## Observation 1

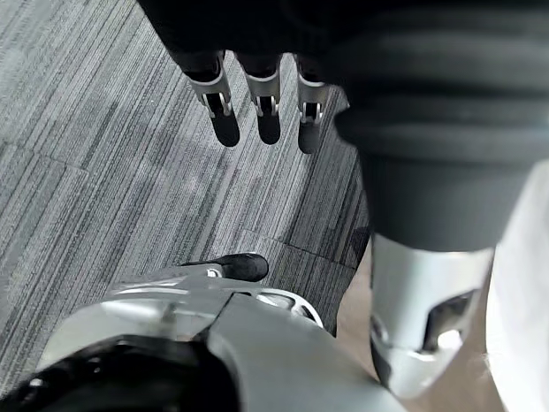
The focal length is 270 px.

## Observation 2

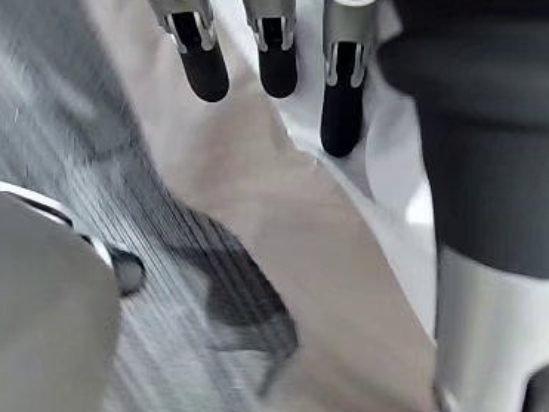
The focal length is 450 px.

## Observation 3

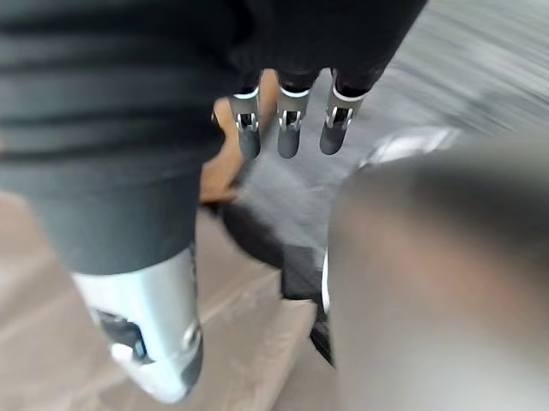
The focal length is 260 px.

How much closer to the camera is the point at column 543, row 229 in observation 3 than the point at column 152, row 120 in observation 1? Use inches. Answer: 21.2 in
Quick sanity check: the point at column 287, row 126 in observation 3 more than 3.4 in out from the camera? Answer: Yep
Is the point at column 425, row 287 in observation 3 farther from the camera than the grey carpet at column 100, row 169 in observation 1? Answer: Nope
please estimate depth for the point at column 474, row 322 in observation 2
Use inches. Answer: Around 2.6 in
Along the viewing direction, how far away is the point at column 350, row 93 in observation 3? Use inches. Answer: Around 4.7 in
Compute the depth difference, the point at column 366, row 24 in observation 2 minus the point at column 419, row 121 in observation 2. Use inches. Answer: Around 2.7 in
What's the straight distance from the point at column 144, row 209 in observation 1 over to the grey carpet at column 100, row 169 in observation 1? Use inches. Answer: Around 4.8 in
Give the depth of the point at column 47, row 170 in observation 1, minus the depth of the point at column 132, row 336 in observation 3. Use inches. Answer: 19.5 in
